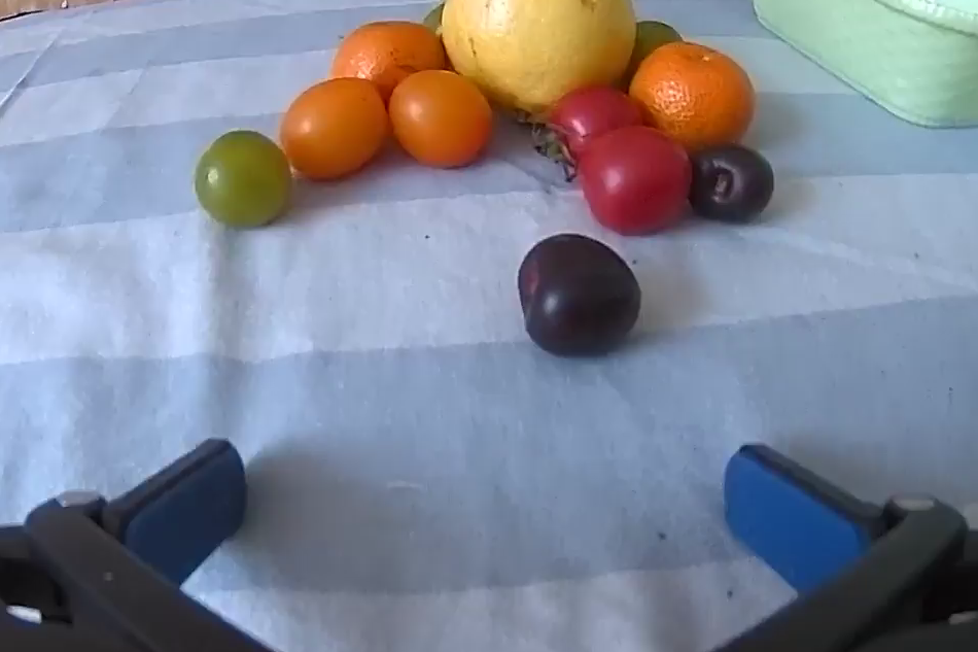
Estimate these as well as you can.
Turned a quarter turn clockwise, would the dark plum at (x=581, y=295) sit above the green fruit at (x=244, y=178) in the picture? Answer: No.
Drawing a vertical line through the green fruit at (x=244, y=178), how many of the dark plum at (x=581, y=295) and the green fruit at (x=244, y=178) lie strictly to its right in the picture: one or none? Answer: One.
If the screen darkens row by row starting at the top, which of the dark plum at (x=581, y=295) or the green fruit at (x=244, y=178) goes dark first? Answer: The green fruit.
